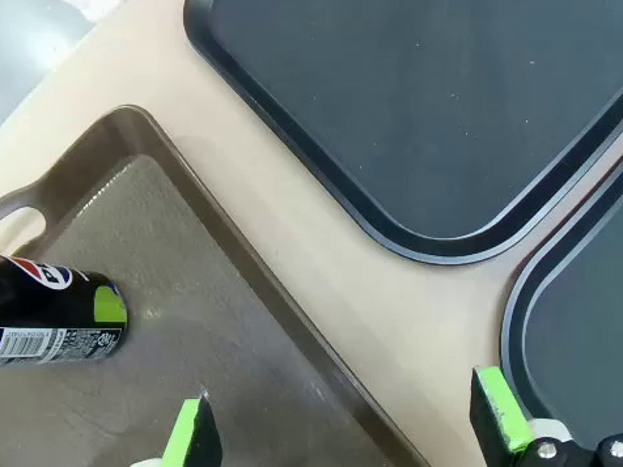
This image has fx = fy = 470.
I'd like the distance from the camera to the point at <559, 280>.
224 millimetres

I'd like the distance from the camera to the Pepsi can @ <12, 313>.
167 millimetres

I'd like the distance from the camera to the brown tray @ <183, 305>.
256 millimetres

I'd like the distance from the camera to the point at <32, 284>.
185 millimetres

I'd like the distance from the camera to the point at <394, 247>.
241 millimetres

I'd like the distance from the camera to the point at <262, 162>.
265 millimetres

